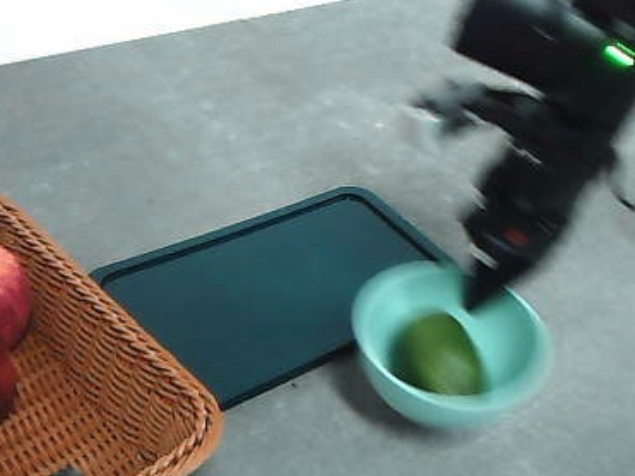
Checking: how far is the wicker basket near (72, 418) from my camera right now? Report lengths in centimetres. 48.1 centimeters
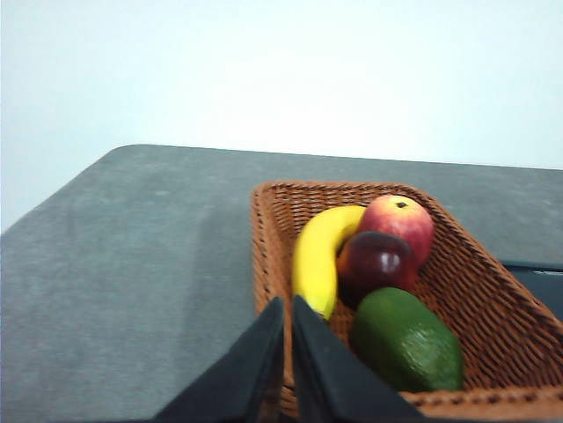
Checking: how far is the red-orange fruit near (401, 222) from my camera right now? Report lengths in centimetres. 34.9 centimeters
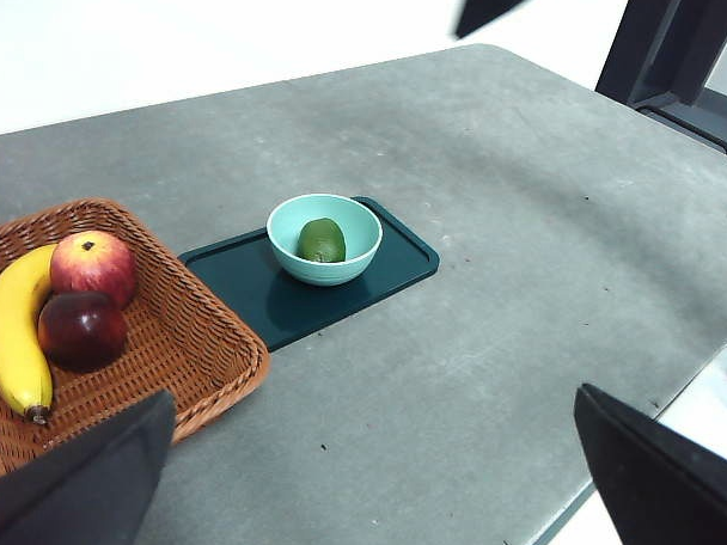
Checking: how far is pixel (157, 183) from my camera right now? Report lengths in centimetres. 68.6 centimeters
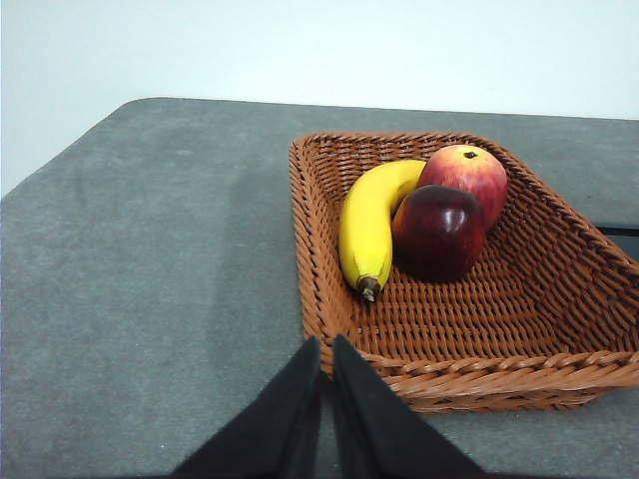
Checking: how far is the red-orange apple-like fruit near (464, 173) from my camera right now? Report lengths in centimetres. 33.3 centimeters
